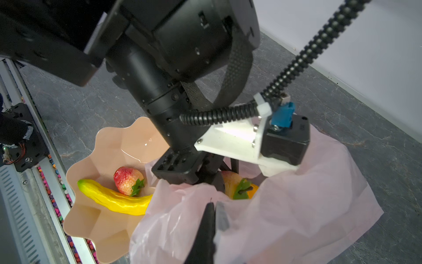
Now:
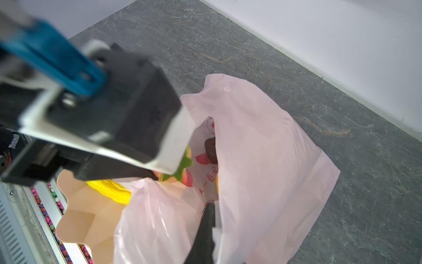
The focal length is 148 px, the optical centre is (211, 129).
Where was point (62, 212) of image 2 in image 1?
[70, 205]
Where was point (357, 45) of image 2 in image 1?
[378, 51]
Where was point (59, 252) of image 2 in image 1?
[66, 243]
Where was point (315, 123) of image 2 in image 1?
[327, 132]
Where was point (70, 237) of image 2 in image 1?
[77, 231]
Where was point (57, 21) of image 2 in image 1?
hidden
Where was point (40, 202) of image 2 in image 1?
[50, 193]
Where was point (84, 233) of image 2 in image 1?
[89, 229]
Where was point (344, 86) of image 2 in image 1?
[361, 94]
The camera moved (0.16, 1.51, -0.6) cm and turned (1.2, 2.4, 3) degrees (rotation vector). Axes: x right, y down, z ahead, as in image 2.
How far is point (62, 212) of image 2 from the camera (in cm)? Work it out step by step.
In image 1: (70, 205)
Lens distortion: small, but non-square pixels can throw off triangulation
Estimated depth: about 33.0 cm
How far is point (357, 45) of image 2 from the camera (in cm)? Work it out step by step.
In image 1: (378, 51)
Lens distortion: small, but non-square pixels can throw off triangulation
Estimated depth: about 36.8 cm
